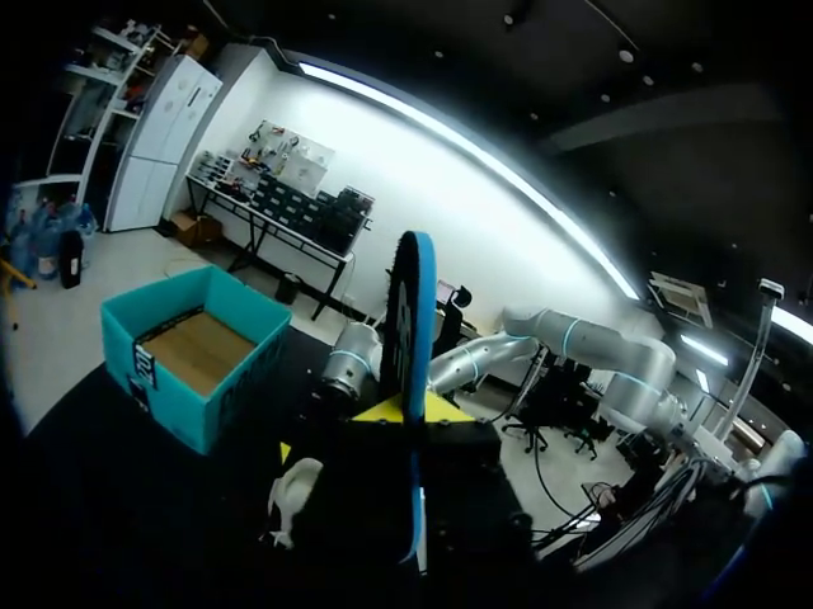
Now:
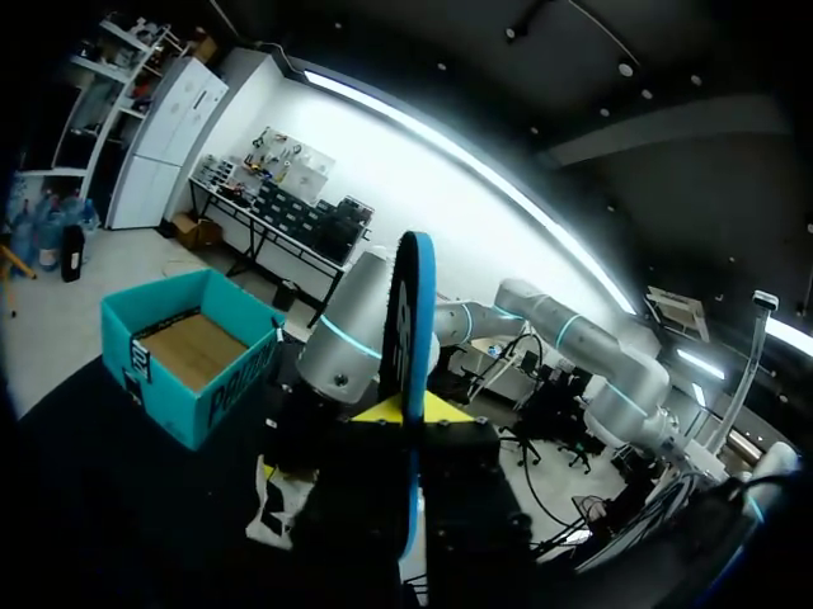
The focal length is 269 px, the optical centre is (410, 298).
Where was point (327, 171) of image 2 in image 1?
[326, 162]
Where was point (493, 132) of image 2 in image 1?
[493, 119]
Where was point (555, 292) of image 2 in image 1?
[557, 278]
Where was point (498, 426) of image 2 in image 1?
[504, 415]
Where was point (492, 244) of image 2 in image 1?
[494, 231]
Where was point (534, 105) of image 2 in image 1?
[533, 92]
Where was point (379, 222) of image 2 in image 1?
[380, 211]
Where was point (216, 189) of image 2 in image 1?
[214, 185]
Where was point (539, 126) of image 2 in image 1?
[539, 111]
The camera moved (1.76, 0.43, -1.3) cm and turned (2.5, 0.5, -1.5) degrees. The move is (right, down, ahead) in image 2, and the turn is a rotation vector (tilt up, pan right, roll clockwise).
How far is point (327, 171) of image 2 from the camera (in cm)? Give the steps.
Same point in image 1: (326, 162)
Lens distortion: too large to triangulate
Estimated depth ≈ 290.5 cm
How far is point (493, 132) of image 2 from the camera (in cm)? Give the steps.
Same point in image 1: (493, 119)
Lens distortion: too large to triangulate
Estimated depth ≈ 273.6 cm
